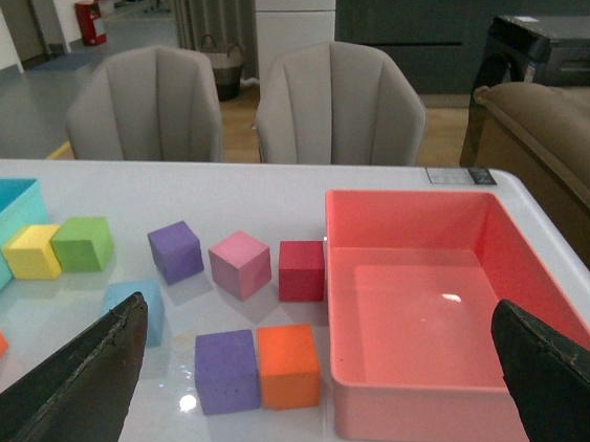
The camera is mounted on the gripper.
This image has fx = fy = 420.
Q: The surface at column 545, row 277 nearer to the lens than the surface at column 552, row 240?
Options: No | Yes
A: Yes
Q: How far off is the surface at column 430, row 222 from whoever took this picture?
Options: 16.9 inches | 24.7 inches | 11.6 inches
A: 24.7 inches
Q: Give me the depth of the surface at column 102, row 137.
Options: 33.1 inches | 46.9 inches
A: 46.9 inches
Q: How far into the scene is the surface at column 11, row 280, counting from the camera?
Options: 41.8 inches | 73.5 inches | 23.7 inches
A: 23.7 inches
Q: How far is the surface at column 348, row 71 from where the picture was taken?
Options: 179.3 inches | 87.7 inches | 42.9 inches | 21.0 inches
A: 42.9 inches
Q: Let me know whether the surface at column 241, row 393 is farther from the camera than 40 inches.
Options: No | Yes
A: No
